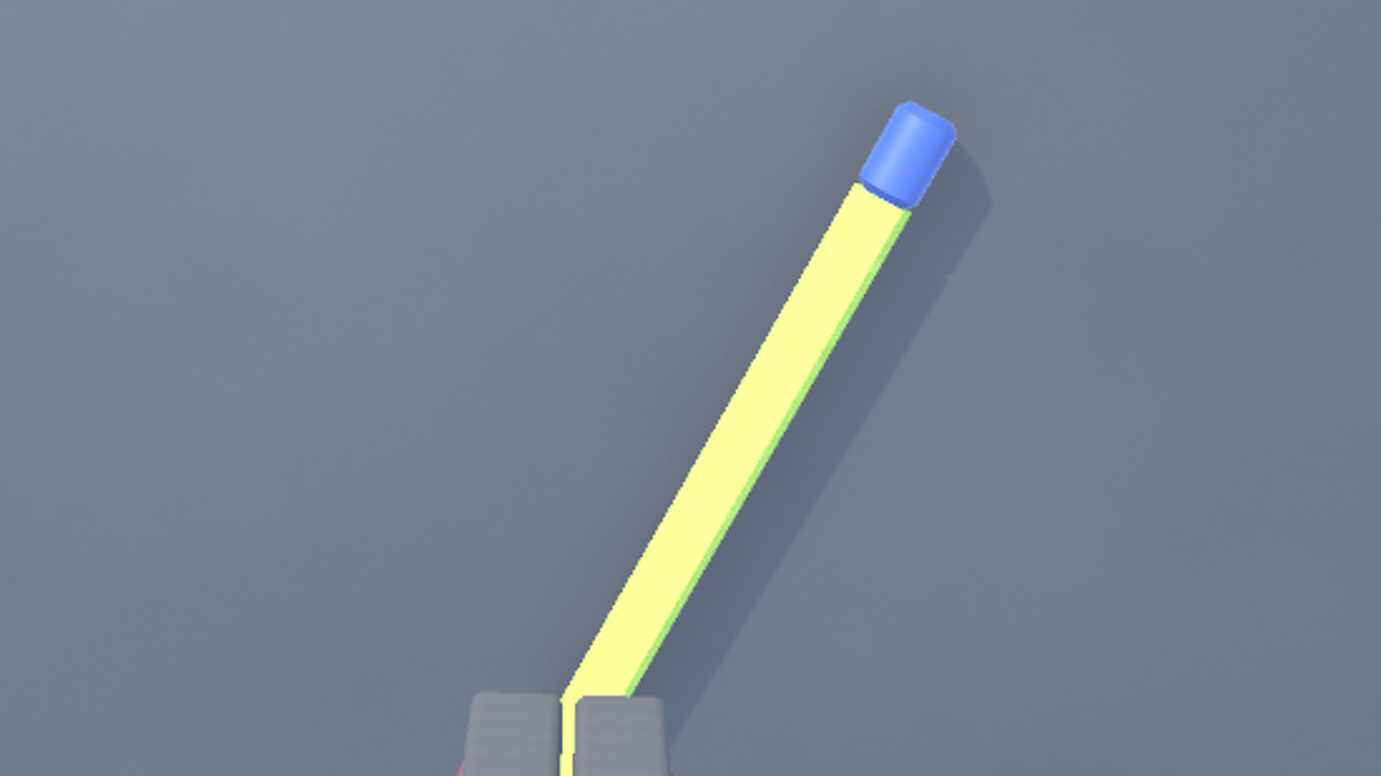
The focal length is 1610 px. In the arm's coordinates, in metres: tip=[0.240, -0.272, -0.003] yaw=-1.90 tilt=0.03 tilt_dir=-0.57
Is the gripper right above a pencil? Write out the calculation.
Pencil: pixel (762, 408)
Going straight down, the gripper lands at: (570, 521)
Gap right in the picture ≈ 0.022 m
Gap up in the picture ≈ 0.018 m
Picture right, in the arm's axes = (cos(yaw), sin(yaw)) = (cos(-1.90), sin(-1.90)) = (-0.323, -0.946)
Picture up, in the arm's axes = (-sin(yaw), cos(yaw)) = (0.946, -0.323)
Move = gap right × picture right + gap up × picture up = 0.022 × (-0.323, -0.946) + 0.018 × (0.946, -0.323) = (0.010, -0.027) m
Goal = tip + move = (0.240, -0.272) + (0.010, -0.027) = (0.250, -0.299) m
Distance to move = √(0.010² + (-0.027)²) = 0.029 m
Lined up (within 0.02 m)? 0.029 ≥ 0.02, so no
